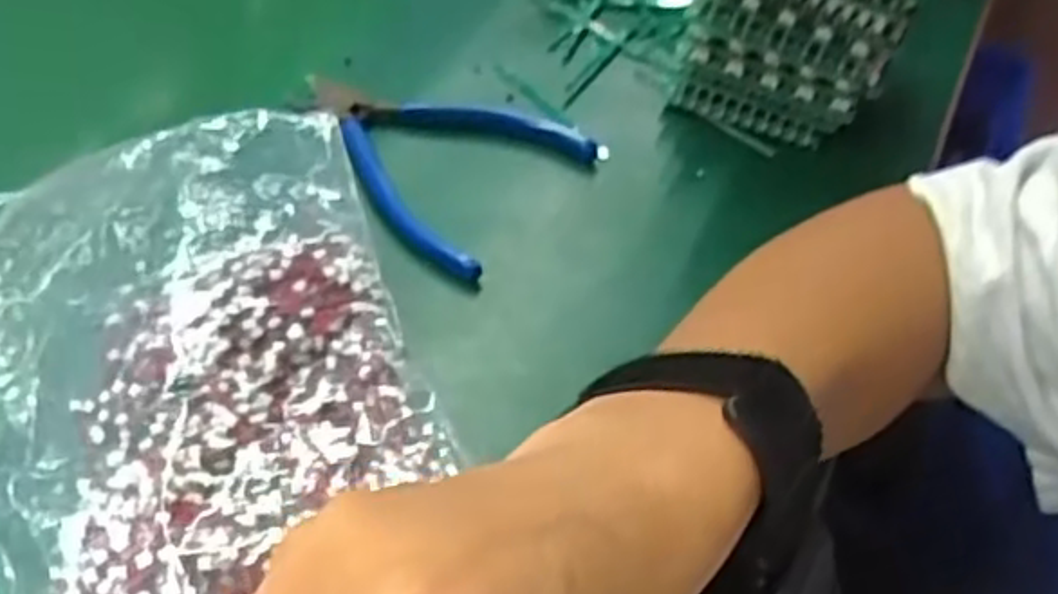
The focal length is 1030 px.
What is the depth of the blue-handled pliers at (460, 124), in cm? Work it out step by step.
Edge pixels: (345, 149), (607, 149)
Physical size parallel to the image plane ≈ 12.3 cm
Size in the image = 607 - 345 = 262 px
Distance = focal length · physical size / size in the image = 1030 · 12.3 / 262 = 48.4 cm
